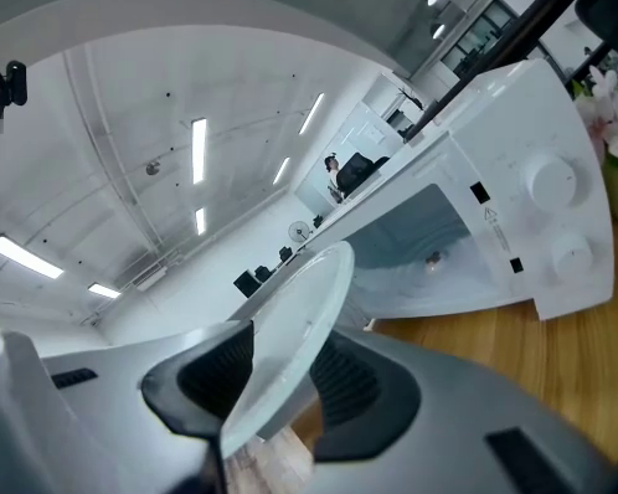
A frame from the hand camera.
Operator: what is distance of the spot at column 276, row 140 to the camera
[m]
Robot: 3.78 metres
Operator: Quick one: depth of the spot at column 320, row 113? [m]
Robot: 3.97 metres
Operator: please estimate depth for the spot at column 199, row 169
[m]
Robot: 2.29 metres
Operator: Range to the spot at column 259, row 80? [m]
Robot: 2.17 metres
Operator: which of the spot at column 417, row 191 and the spot at column 232, row 200 does the camera see from farther away
Robot: The spot at column 232, row 200
Operator: How far does the spot at column 184, row 133 lie from the point of view of this shot? [m]
Robot: 2.00 metres
